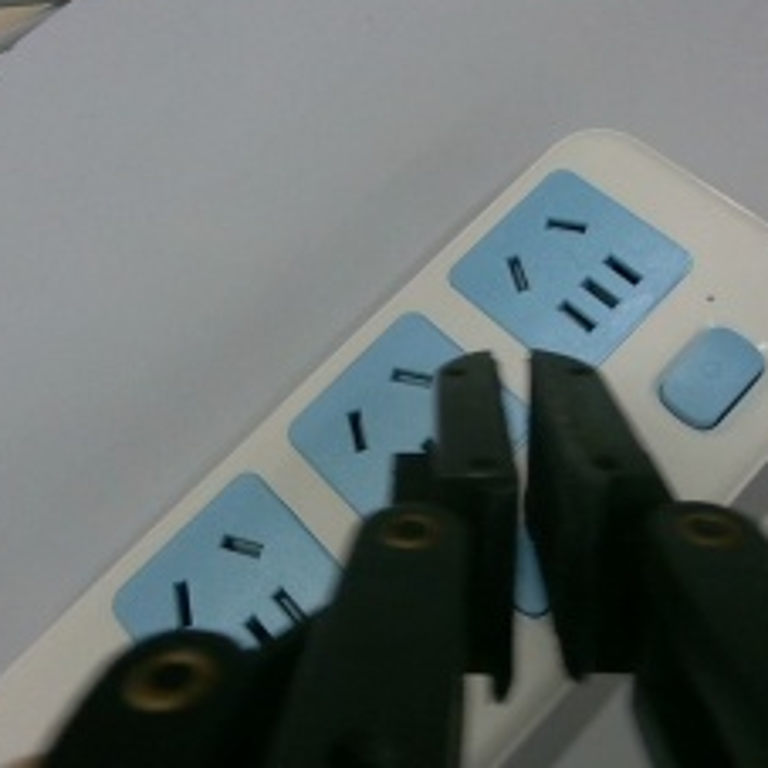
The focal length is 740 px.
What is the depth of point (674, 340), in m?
0.13
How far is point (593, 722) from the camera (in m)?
0.14
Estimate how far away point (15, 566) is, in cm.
16.7
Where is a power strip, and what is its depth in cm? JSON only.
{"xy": [614, 268], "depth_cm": 14.0}
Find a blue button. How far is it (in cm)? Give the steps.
Position in the image: (715, 370)
Edge pixels: (674, 413), (745, 341)
Span in the image = √((745 - 674)² + (413 - 341)²) = 101 px
Physical span ≈ 1.9 cm
Depth = focal length × physical span / span in the image = 740 × 1.9 / 101 = 13.9 cm
